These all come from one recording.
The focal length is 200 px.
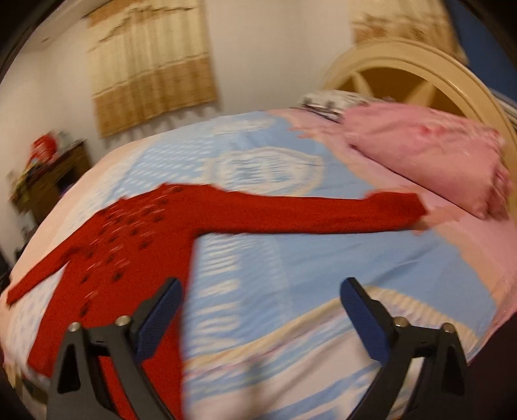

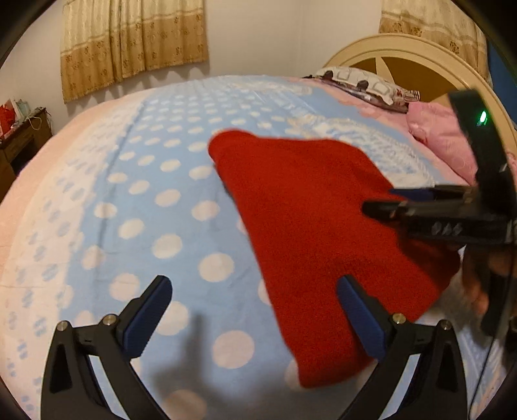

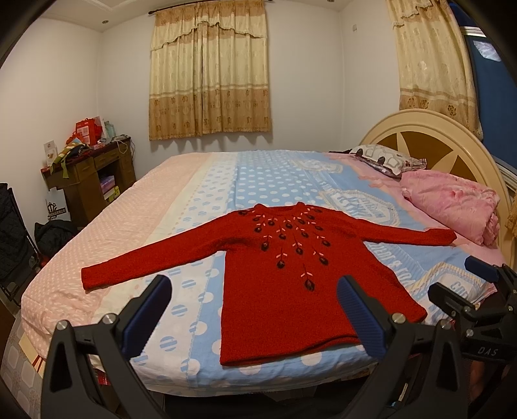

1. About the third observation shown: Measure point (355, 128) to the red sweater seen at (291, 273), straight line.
My estimate is 225.9 centimetres.
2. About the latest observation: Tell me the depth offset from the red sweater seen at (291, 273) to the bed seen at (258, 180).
The bed seen at (258, 180) is farther by 52.1 centimetres.
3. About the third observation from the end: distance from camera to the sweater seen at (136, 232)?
That's 35.0 centimetres.
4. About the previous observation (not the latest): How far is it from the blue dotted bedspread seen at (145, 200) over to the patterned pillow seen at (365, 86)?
Around 108.6 centimetres, point to point.
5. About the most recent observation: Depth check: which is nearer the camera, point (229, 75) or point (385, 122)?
That would be point (385, 122).
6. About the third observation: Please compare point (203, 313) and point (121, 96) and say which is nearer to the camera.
Point (203, 313) is nearer.
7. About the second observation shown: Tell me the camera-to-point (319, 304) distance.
The camera is 12.5 centimetres from point (319, 304).
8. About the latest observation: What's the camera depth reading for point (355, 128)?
About 193.2 centimetres.
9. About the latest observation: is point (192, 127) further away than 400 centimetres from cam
no
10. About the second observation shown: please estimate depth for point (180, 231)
Somewhere near 19.8 centimetres.
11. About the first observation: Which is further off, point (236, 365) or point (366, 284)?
It's point (366, 284).
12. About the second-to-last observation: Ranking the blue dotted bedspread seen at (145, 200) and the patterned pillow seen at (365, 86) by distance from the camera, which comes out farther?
The patterned pillow is further away.
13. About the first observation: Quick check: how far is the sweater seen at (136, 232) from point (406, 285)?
About 46.4 centimetres apart.
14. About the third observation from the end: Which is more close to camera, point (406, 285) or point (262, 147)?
It looks like point (406, 285) is nearer.
